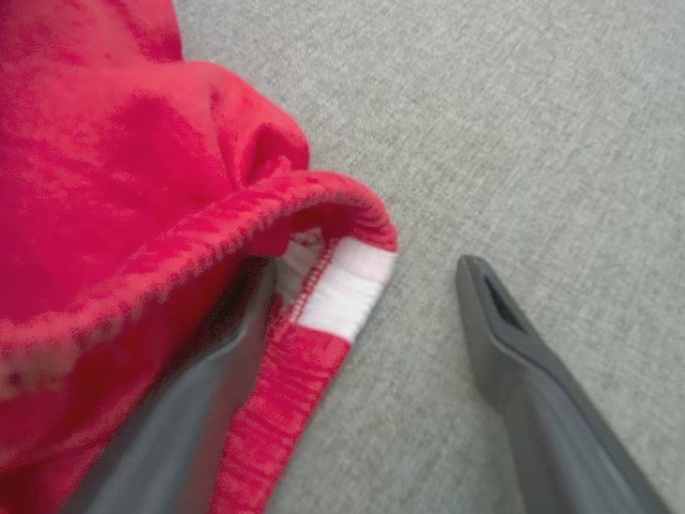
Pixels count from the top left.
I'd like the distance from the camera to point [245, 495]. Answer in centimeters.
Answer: 7.8
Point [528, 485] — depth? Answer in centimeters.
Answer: 7.1
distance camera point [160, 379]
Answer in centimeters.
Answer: 7.5
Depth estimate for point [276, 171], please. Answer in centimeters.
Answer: 10.0
